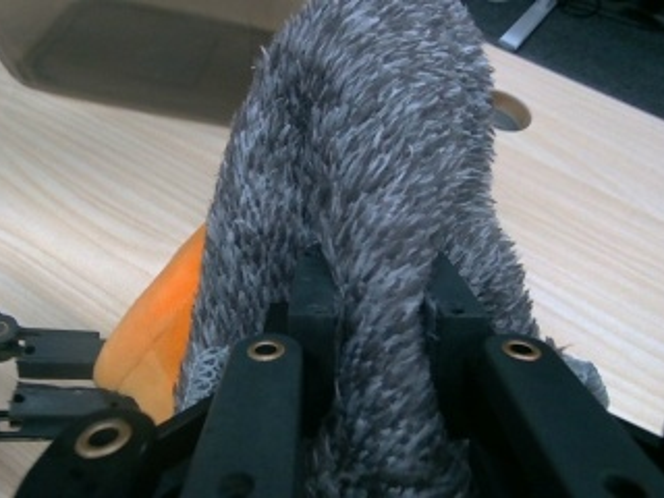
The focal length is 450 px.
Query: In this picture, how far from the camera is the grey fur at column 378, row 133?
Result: 8.6cm
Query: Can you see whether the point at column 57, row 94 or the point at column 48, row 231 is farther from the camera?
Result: The point at column 57, row 94
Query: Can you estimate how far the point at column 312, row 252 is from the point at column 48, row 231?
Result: 21.8cm
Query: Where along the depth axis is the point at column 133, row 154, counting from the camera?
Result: 28.5cm
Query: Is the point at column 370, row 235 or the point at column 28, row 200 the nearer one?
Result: The point at column 370, row 235
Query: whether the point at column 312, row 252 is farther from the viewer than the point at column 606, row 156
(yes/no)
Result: No
